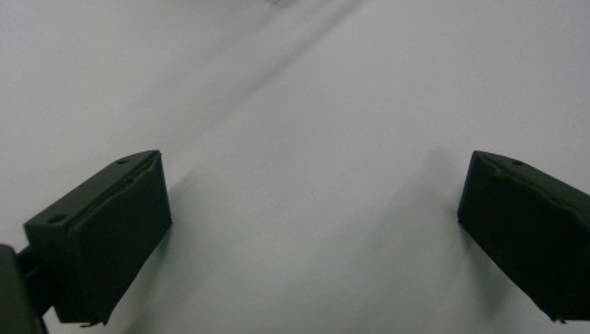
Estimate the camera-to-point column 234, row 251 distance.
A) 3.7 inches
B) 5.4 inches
A
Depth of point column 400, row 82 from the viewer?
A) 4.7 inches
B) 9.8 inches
A
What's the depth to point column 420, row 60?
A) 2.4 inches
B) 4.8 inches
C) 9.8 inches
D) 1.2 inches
B
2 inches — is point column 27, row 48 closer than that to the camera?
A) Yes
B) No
B
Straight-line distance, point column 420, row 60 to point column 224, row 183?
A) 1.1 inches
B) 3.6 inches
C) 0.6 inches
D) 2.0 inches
B
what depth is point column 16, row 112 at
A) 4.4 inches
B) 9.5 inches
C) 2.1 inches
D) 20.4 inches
A
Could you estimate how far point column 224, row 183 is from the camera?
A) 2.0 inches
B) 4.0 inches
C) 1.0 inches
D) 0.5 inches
B
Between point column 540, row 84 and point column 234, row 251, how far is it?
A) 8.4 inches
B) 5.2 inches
B
